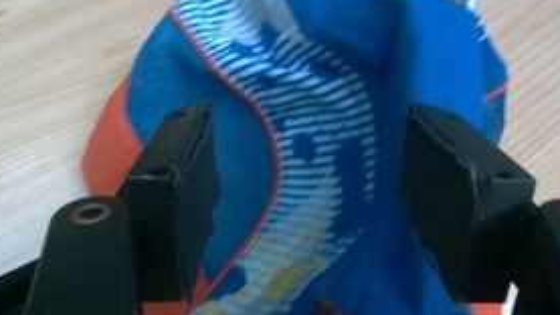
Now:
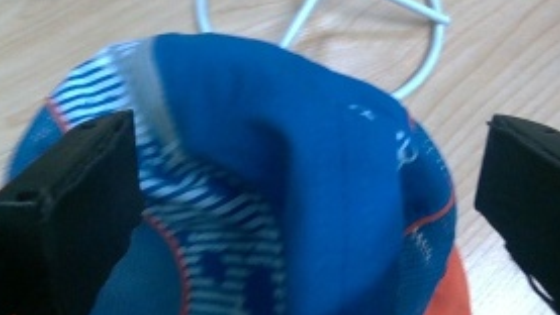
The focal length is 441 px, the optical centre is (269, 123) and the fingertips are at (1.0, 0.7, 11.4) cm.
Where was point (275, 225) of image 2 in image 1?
[369, 98]
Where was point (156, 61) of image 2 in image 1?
out of view
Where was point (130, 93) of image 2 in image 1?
[242, 5]
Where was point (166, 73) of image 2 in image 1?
out of view
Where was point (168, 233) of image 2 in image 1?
[267, 119]
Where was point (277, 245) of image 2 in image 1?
[369, 115]
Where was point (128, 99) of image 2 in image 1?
[240, 10]
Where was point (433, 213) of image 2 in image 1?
[493, 90]
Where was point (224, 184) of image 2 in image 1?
[326, 67]
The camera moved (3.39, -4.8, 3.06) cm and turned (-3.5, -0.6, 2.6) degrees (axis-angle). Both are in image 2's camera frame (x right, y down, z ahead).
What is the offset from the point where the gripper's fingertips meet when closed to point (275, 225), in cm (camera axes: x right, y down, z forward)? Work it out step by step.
In image 1: (369, 98)
Lens distortion: small
Without the rotation = (369, 98) rotated by (3.5, 0.6, -2.6) degrees = (373, 66)
Disparity in y = 66 − 225 = -159 px
Pixels from centre = 66 − 123 = -57 px
Depth = (focal length × move down − pixels from centre × move ahead) ÷ disparity = (441 × (-4.8) − (-57) × 3.06) ÷ (-159) = (-2116.8 − (-174.42)) ÷ (-159) = -1942.38 ÷ (-159) = 12.2 cm
Right of the camera = (x − centre x) × depth ÷ focal length = (275 − 269) × 12.2 ÷ 441 = 0.2 cm
Down from the camera = (y − centre y) × depth ÷ focal length = (225 − 123) × 12.2 ÷ 441 = 2.8 cm
From the fingertips = (right, down, depth) − fingertips = (0.2, 2.8, 12.2) − (1.0, 0.7, 11.4) = (-0.8, 2.1, 0.8) cm
Between the fingers? no
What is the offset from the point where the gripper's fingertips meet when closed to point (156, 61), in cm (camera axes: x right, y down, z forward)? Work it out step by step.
In image 1: out of view, so can't triangulate
Depth ≈ 13.0 cm
Right of the camera = (x − centre x) × depth ÷ focal length = (156 − 269) × 13.0 ÷ 441 = -3.3 cm
Down from the camera = (y − centre y) × depth ÷ focal length = (61 − 123) × 13.0 ÷ 441 = -1.8 cm
From the fingertips = (right, down, depth) − fingertips = (-3.3, -1.8, 13.0) − (1.0, 0.7, 11.4) = (-4.3, -2.5, 1.6) cm
Between the fingers? no
